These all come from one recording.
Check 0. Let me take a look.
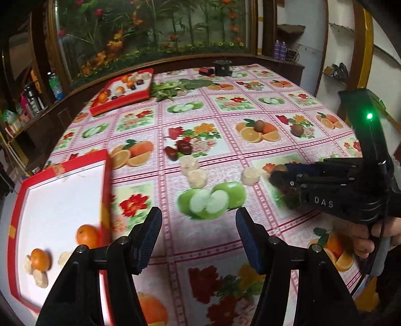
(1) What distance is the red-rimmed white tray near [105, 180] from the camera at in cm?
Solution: around 18.7 cm
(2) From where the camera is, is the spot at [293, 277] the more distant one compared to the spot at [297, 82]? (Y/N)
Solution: N
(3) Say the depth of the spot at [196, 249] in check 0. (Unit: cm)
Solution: around 14.7 cm
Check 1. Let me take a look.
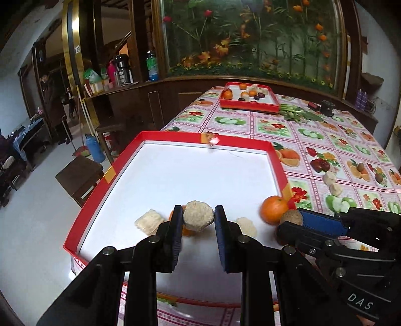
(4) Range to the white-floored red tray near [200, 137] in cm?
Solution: around 29.0 cm
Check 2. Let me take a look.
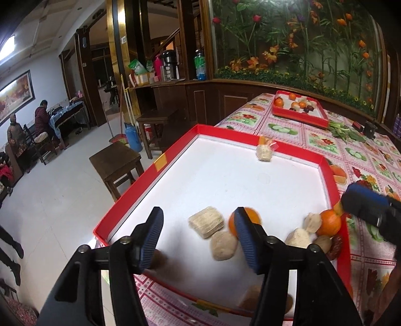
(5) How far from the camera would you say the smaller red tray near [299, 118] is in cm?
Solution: around 39.0 cm
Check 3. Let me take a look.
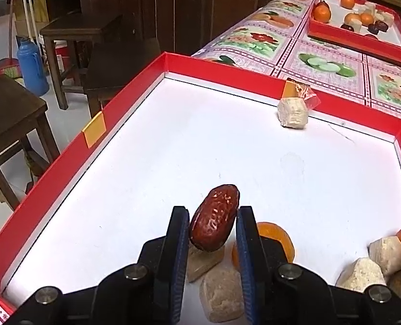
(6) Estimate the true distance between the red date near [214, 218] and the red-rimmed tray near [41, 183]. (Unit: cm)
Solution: around 11.2 cm
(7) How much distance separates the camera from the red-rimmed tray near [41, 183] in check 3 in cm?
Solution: around 16.3 cm
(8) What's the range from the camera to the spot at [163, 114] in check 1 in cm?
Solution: around 150.8 cm
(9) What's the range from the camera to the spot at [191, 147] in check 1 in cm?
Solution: around 30.0 cm
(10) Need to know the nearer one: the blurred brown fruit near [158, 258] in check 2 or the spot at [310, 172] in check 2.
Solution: the blurred brown fruit near [158, 258] in check 2
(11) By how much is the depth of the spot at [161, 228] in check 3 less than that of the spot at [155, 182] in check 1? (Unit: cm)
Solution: 4.8 cm
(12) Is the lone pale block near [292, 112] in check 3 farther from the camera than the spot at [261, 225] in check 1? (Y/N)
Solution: Y
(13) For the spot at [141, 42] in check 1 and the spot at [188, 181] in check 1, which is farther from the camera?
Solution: the spot at [141, 42] in check 1
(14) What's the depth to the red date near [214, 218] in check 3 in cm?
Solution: around 11.8 cm
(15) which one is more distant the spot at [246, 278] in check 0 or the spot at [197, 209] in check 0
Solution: the spot at [197, 209] in check 0
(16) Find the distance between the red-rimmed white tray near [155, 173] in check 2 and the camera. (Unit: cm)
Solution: around 21.2 cm
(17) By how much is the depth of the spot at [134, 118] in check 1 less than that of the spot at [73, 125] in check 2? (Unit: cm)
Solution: 138.8 cm
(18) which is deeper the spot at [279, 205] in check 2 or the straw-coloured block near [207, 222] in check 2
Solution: the spot at [279, 205] in check 2
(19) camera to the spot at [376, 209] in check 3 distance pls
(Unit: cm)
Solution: around 20.1 cm
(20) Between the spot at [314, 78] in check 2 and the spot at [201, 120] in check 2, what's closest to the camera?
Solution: the spot at [314, 78] in check 2
